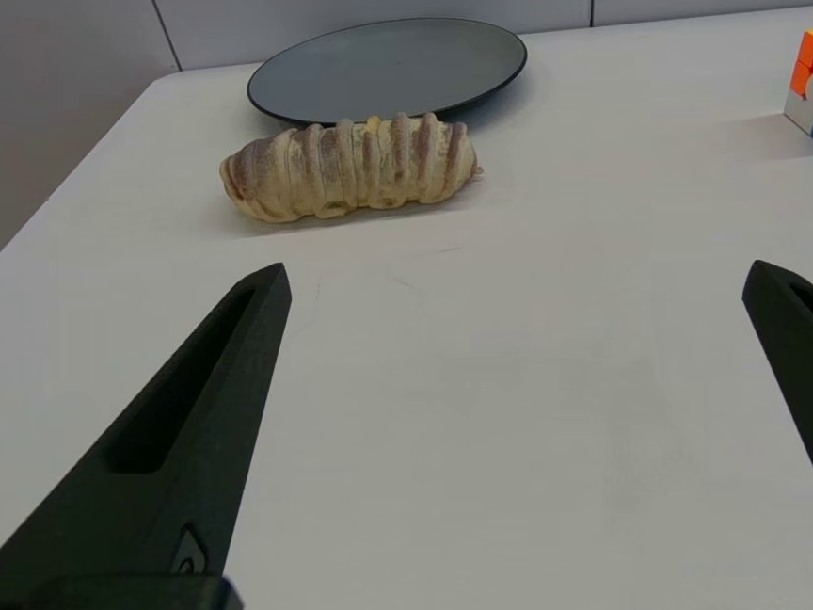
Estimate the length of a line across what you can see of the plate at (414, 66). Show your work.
Actual size ≈ 22.0 cm
Edge pixels: (248, 84), (526, 55)
Apparent size = √((526 − 248)² + (84 − 55)²) = 280 px
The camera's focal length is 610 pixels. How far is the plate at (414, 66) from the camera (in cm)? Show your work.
Depth = focal length × actual size / apparent size = 610 × 22.0 / 280 = 47.9 cm
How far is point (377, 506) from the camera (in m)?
0.219
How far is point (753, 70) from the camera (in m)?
0.484
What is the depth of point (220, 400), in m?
0.085
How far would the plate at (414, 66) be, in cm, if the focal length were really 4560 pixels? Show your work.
Depth = focal length × actual size / apparent size = 4560 × 22.0 / 280 = 358.3 cm
